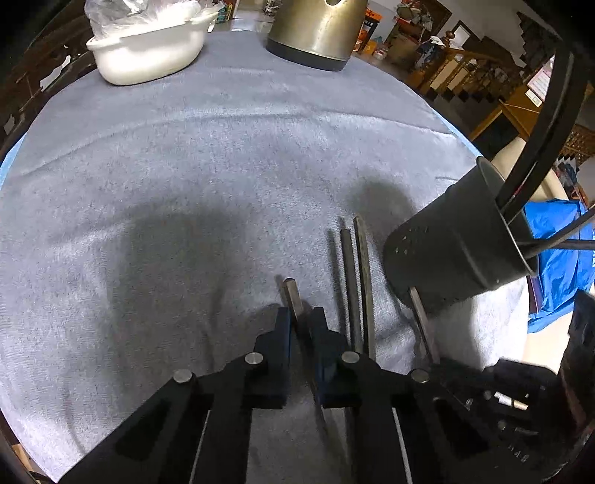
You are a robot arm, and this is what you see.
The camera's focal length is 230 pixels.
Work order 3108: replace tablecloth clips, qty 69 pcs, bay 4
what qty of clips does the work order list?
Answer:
69 pcs
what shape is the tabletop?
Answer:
round
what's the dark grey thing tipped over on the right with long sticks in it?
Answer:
It's a cup-like metal container.
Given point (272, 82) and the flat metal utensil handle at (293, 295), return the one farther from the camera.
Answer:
Point (272, 82), by depth.
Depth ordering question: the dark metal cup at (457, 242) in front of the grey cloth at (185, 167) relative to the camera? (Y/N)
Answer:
Y
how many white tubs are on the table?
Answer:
just one
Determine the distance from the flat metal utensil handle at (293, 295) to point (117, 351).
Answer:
It comes to 110 mm.
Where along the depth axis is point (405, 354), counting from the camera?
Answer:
140 mm, roughly.
